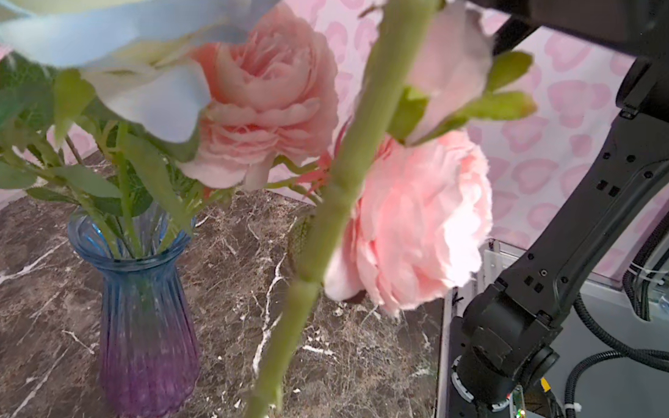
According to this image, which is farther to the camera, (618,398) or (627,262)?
(627,262)

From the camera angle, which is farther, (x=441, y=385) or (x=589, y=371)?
(x=589, y=371)

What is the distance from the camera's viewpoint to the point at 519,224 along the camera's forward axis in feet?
2.569

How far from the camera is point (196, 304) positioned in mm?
547

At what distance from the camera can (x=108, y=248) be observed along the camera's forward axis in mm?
302

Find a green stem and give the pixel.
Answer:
(336,177)

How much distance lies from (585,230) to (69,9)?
42.3cm

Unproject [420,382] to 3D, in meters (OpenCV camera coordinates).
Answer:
(0.104, 0.205, 0.531)

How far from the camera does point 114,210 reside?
0.236 metres

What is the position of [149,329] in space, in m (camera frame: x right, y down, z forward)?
(-0.167, 0.101, 0.349)

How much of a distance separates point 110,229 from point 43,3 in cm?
21.7

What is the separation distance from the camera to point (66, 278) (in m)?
0.534

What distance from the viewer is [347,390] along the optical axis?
19.65 inches

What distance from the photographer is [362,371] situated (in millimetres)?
524

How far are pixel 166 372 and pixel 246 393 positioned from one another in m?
0.114

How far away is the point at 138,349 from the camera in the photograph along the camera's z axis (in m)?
0.355

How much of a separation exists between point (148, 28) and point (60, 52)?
0.018 meters

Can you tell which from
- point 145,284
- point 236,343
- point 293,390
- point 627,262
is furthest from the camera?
point 627,262

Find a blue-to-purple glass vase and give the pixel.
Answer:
[149,328]
